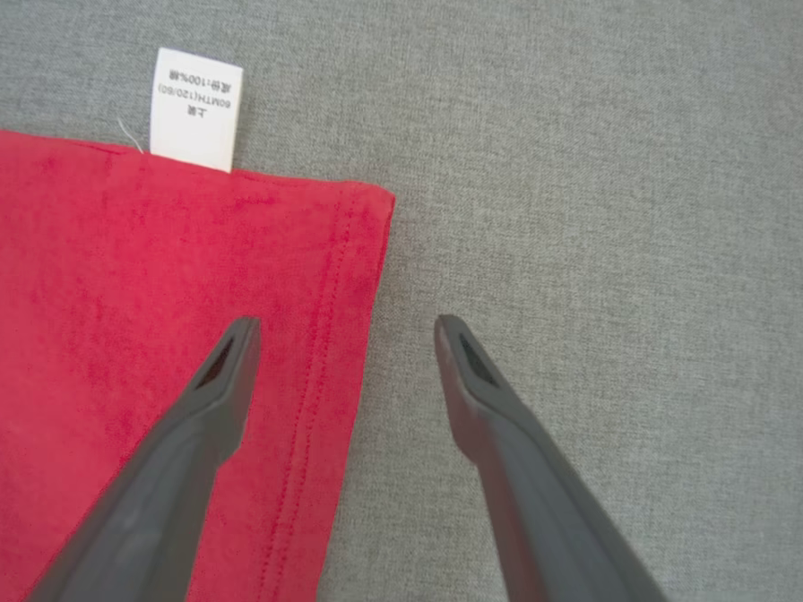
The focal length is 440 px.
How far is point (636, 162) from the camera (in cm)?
16.2
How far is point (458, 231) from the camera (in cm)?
15.2
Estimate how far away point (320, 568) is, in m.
0.134
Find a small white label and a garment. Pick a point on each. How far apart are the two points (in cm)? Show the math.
Small white label: pixel (197, 82), depth ≈ 13.0 cm
Garment: pixel (30, 270), depth ≈ 13.6 cm
Offset in the image plane ≈ 7.9 cm
Depth offset = 13.6 - 13.0 = 0.6 cm
Distance = √(offset in the image plane² + depth offset²) = √(7.9² + 0.6²) = 7.9 cm
